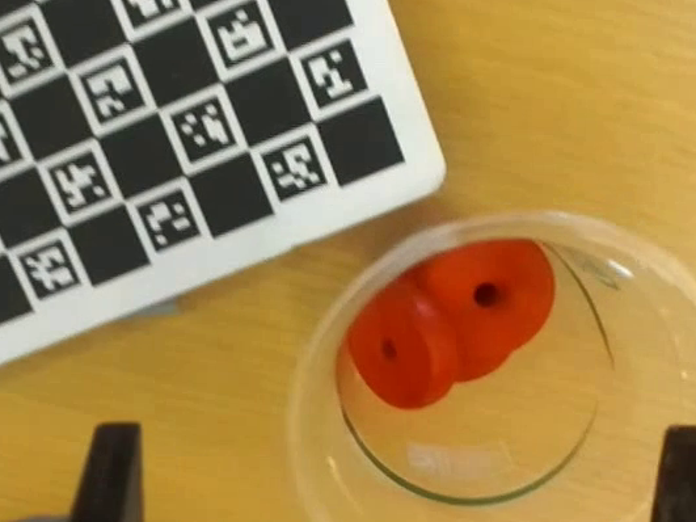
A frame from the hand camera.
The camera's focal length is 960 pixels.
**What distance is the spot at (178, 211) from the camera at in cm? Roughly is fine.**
28 cm

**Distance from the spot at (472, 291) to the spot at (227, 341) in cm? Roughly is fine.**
8 cm

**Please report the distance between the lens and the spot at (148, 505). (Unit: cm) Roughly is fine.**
33 cm

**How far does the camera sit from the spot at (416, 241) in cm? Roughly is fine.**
30 cm

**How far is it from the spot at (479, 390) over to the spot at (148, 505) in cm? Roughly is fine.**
12 cm

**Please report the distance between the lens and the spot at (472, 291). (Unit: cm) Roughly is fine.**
29 cm

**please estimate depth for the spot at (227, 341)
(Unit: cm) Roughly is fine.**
31 cm

